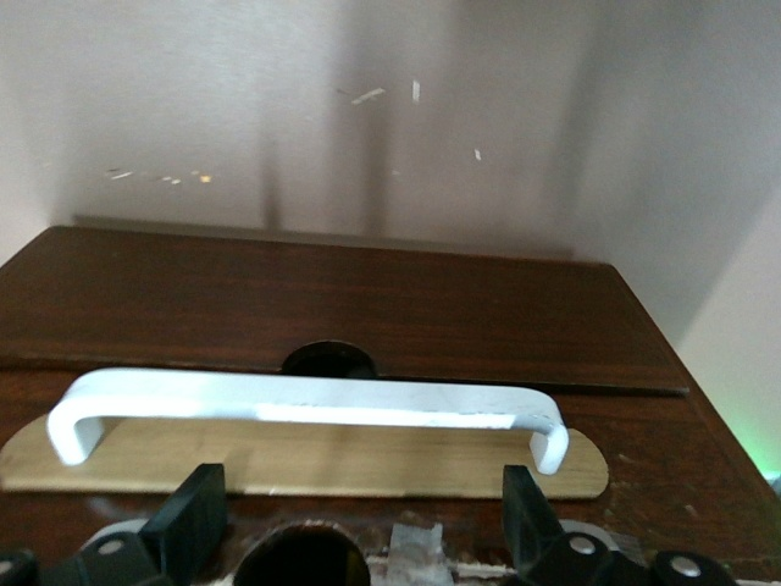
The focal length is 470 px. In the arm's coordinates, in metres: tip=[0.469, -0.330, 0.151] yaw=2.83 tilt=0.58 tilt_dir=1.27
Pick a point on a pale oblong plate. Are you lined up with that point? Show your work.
Pale oblong plate: at (306, 462)
Where the gripper would land: (364, 477)
Error right in the image ≈ -0.020 m
Error up in the image ≈ 0.005 m
Image right, in the arm's axes = (cos(yaw), sin(yaw)) = (cos(2.83), sin(2.83)) = (-0.952, 0.307)
Image up, in the arm's axes = (-sin(yaw), cos(yaw)) = (-0.307, -0.952)
Move = error right × image right + error up × image up = -0.020 × (-0.952, 0.307) + 0.005 × (-0.307, -0.952) = (0.018, -0.011) m
Goal = tip + move = (0.469, -0.330) + (0.018, -0.011) = (0.487, -0.341) m
Distance to move = √(0.018² + (-0.011)²) = 0.021 m
Lined up (within 0.02 m)? 0.021 ≥ 0.02, so no
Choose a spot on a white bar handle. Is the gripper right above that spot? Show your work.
White bar handle: at (306, 402)
Where the gripper would land: (364, 477)
Error right in the image ≈ -0.015 m
Error up in the image ≈ 0.036 m
Image right, in the arm's axes = (cos(yaw), sin(yaw)) = (cos(2.83), sin(2.83)) = (-0.952, 0.307)
Image up, in the arm's axes = (-sin(yaw), cos(yaw)) = (-0.307, -0.952)
Move = error right × image right + error up × image up = -0.015 × (-0.952, 0.307) + 0.036 × (-0.307, -0.952) = (0.003, -0.039) m
Goal = tip + move = (0.469, -0.330) + (0.003, -0.039) = (0.472, -0.369) m
Distance to move = √(0.003² + (-0.039)²) = 0.039 m
Lined up (within 0.02 m)? 0.039 ≥ 0.02, so no
